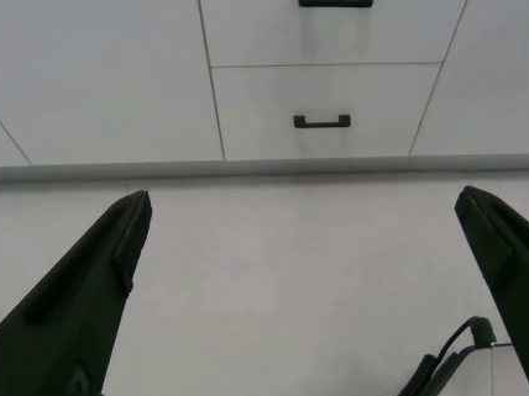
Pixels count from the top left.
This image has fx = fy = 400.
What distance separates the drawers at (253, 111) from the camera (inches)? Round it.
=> 26 in
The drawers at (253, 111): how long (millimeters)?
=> 343 mm
